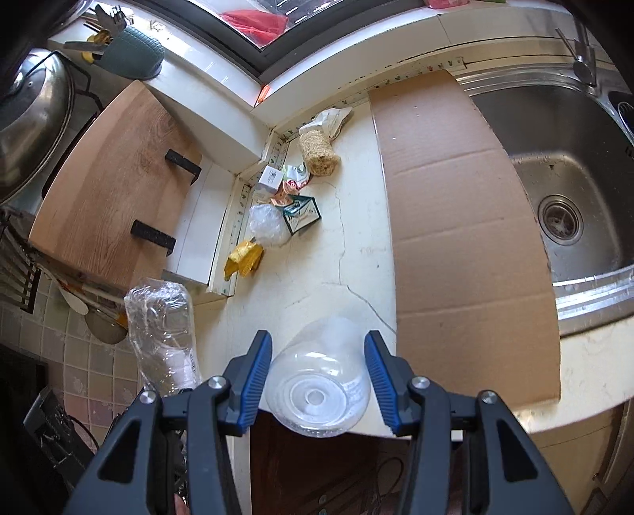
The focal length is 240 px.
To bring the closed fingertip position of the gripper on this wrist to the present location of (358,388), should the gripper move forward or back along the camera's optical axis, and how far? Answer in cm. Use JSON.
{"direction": "back", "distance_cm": 2.4}

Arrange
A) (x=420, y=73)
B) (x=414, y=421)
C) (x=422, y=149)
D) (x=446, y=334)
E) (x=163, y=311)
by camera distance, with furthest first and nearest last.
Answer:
(x=420, y=73) > (x=422, y=149) > (x=446, y=334) > (x=163, y=311) > (x=414, y=421)

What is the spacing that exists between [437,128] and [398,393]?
0.324 metres

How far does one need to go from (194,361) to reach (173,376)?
0.080ft

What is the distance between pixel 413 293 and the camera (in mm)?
223

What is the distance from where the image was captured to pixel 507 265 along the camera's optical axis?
0.171 meters

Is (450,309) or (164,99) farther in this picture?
(164,99)

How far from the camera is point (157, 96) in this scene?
0.267 meters

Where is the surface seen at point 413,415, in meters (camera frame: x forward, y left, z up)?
(0.064, -0.031, -0.046)

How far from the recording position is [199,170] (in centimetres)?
37.2

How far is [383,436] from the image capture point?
197mm

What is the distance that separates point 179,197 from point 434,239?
0.393 m

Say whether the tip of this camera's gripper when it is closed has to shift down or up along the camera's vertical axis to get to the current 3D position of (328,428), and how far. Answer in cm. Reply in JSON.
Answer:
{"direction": "down", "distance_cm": 3.5}

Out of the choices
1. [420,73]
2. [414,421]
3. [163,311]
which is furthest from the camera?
[420,73]

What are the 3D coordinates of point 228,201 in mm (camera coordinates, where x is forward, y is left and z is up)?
(479, 191, 149)

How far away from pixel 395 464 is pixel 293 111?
1.200 meters

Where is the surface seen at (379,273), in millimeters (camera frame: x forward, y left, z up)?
(261, -67, -2)

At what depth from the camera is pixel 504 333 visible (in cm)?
15.7

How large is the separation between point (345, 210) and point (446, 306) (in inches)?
7.36

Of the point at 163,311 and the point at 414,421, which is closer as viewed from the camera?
the point at 414,421

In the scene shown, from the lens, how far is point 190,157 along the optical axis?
0.370 meters

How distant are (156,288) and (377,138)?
1.109ft

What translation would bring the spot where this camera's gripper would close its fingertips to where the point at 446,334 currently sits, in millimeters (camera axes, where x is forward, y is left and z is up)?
(61, -113, -20)

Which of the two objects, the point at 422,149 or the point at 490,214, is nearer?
the point at 490,214

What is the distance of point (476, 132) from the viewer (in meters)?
0.219

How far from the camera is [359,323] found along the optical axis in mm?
257

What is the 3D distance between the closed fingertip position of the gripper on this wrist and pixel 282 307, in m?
0.213
